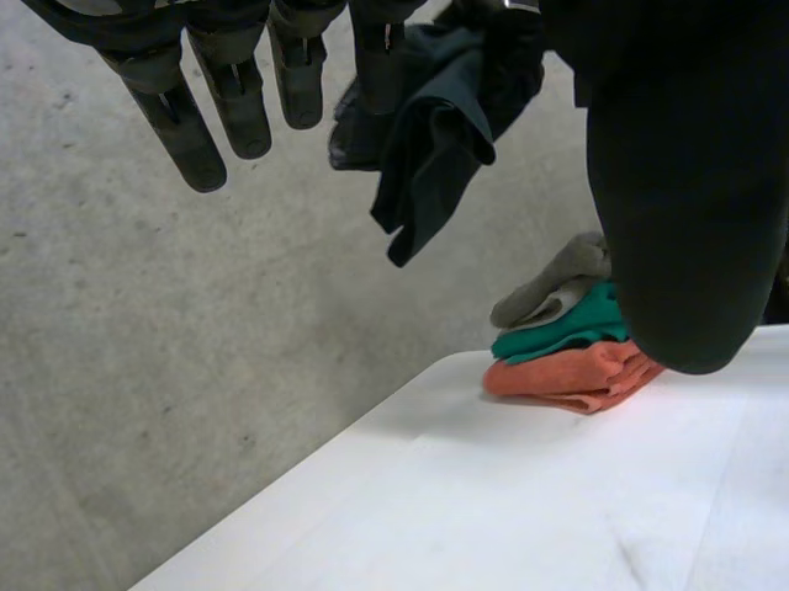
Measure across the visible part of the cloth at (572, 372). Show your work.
Physical span ~ 7.3 cm
Opposite edges: (568, 350), (579, 412)
Span in the image = sqrt((579 - 568)**2 + (412 - 350)**2) = 63 px
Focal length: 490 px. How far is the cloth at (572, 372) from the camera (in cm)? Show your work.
Depth = focal length * physical span / span in the image = 490 * 7.3 / 63 = 56.8 cm
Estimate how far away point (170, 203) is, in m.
0.66
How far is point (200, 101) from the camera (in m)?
0.70
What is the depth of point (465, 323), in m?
1.04
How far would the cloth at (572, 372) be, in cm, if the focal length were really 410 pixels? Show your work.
Depth = focal length * physical span / span in the image = 410 * 7.3 / 63 = 47.5 cm
